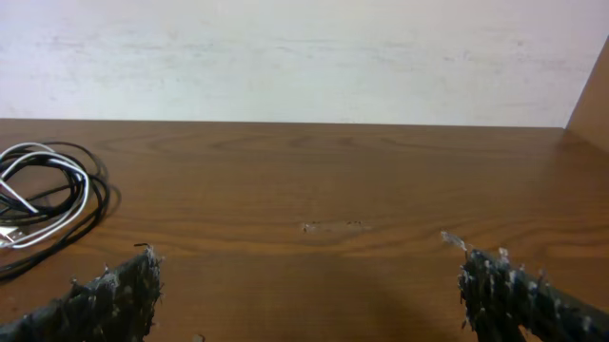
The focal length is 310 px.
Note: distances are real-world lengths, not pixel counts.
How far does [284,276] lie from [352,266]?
2.72 inches

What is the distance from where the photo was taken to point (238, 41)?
54.2 cm

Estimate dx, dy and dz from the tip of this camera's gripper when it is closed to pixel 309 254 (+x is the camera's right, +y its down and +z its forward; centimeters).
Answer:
(0.9, 5.5, 23.1)

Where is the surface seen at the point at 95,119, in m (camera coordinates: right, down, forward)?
(-0.410, -0.100, 0.610)

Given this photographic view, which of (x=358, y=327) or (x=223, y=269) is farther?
(x=223, y=269)

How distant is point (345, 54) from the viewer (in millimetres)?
556

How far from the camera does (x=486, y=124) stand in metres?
0.63

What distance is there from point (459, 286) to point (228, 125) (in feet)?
1.54

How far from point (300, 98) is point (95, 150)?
36.4cm

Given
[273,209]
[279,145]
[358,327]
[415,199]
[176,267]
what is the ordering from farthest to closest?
[279,145]
[415,199]
[273,209]
[176,267]
[358,327]

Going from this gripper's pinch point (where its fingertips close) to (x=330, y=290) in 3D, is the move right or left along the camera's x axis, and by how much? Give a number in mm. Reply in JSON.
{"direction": "right", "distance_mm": 27}

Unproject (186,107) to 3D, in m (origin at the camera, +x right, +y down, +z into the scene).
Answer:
(-0.226, -0.121, 0.603)

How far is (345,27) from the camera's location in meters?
0.53

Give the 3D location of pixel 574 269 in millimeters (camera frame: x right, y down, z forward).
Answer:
(281, 103, 315)

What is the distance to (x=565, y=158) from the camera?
524mm

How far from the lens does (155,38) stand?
0.54 metres

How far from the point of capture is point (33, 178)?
0.43 metres

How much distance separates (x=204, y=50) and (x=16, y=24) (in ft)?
1.04

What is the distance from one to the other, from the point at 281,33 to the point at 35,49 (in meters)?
0.44

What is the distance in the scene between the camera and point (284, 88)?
58.7 centimetres

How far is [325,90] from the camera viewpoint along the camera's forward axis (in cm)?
58.9

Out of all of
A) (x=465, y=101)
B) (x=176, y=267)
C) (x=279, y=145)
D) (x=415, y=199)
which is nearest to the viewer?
(x=176, y=267)

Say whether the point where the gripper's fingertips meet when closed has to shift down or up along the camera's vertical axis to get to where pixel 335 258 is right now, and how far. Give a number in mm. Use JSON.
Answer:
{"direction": "down", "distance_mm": 58}

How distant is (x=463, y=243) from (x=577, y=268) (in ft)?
0.36

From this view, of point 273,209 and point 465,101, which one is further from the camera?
point 465,101

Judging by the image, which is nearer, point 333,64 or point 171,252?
point 171,252

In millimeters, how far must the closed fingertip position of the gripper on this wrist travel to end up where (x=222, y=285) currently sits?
221
